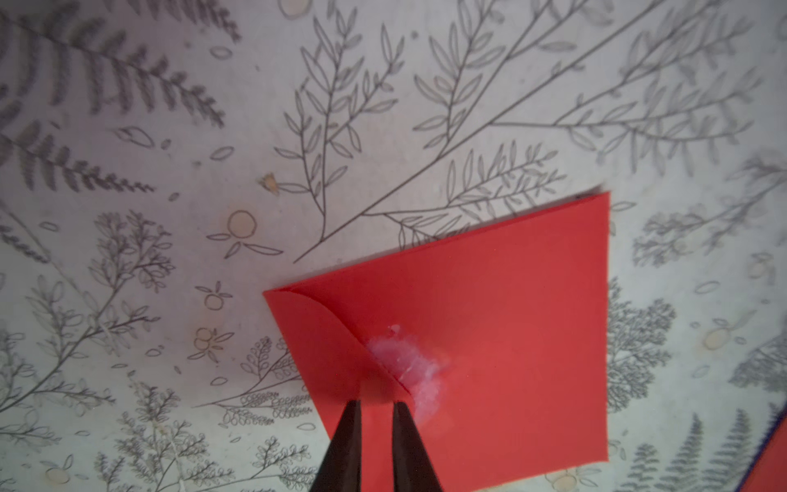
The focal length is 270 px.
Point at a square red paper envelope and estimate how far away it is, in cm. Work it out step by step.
Location: (468, 320)
Endpoints: (316, 408), (606, 326)
Apparent size = sqrt((606 - 316)^2 + (408 - 326)^2) = 301 px
Real size: about 10.6 cm
Depth = focal length * real size / apparent size = 270 * 10.6 / 301 = 9.5 cm
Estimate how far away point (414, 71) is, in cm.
6.8
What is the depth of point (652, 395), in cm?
10.5
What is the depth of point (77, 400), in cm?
9.8
